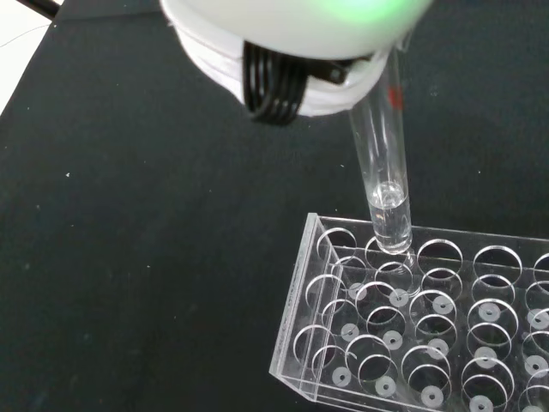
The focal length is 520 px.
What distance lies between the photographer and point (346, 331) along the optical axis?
292mm

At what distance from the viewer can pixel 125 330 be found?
335 millimetres

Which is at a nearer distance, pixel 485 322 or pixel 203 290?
pixel 485 322

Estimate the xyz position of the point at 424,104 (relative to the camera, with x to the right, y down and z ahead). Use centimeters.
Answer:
(9.9, -6.9, 35.3)

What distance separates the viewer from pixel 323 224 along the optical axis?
0.873ft

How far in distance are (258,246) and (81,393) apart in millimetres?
140

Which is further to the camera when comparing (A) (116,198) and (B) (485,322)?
(A) (116,198)

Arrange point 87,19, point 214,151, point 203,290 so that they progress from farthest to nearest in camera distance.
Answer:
point 87,19 > point 214,151 > point 203,290

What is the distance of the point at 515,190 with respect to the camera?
1.011 feet

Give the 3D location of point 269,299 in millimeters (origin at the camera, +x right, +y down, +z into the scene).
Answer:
(-4, 56, 318)

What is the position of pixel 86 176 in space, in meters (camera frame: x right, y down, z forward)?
(-0.148, -0.024, 0.409)

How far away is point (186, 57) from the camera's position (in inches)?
17.34

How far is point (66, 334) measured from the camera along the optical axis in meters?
0.35

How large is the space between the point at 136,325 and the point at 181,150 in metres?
0.13

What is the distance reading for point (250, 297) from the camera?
12.68 inches

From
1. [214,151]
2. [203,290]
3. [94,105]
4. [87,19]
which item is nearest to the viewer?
[203,290]

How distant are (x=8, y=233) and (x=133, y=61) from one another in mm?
175

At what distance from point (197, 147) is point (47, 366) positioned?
179 millimetres

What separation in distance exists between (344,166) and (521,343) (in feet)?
0.49

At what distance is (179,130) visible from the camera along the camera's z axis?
1.324ft

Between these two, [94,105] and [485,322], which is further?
[94,105]

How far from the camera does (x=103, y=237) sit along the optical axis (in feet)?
1.23

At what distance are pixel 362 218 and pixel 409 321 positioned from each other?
0.235 feet
